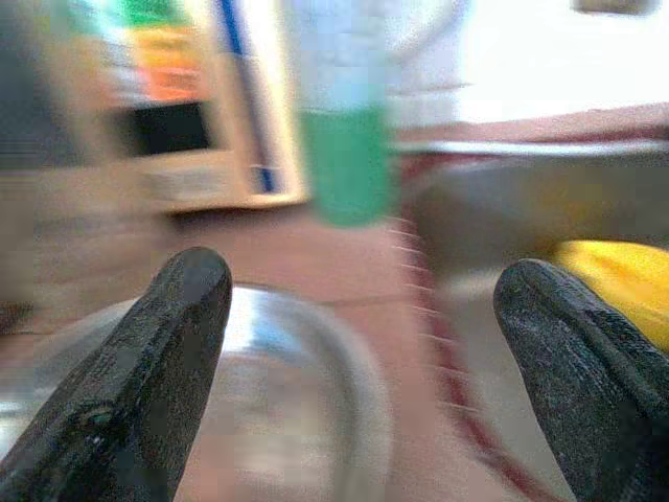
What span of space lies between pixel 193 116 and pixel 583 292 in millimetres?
236

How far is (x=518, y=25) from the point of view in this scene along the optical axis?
1.301 ft

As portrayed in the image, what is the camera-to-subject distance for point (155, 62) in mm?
235

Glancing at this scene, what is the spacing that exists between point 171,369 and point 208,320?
1.6cm

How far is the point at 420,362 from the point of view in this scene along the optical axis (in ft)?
0.643

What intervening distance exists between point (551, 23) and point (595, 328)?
1.414ft

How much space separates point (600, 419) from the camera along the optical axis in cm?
6.6

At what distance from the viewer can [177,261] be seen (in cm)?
9.2

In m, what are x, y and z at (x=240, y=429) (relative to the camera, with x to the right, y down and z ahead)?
(-0.039, 0.072, 0.170)

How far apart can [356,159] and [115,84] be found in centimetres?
14.8

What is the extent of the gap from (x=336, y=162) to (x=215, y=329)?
0.644ft

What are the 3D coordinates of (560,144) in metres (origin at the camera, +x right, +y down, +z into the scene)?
(0.204, -0.096, 0.379)

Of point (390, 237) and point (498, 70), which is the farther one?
point (498, 70)

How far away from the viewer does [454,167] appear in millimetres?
376

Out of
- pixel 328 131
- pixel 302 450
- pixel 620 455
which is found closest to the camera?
pixel 620 455

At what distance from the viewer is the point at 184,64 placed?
9.32 inches

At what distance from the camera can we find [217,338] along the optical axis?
9.0 cm

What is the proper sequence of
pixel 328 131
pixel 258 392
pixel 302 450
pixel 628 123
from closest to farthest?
1. pixel 302 450
2. pixel 258 392
3. pixel 328 131
4. pixel 628 123

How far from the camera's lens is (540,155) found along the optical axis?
0.375m

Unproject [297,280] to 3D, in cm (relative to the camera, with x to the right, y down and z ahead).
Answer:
(-2.4, 1.8, 25.6)

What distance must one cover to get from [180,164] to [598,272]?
1.228 ft

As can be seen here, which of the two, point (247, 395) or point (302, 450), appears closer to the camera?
point (302, 450)

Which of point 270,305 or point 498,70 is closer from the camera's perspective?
point 270,305
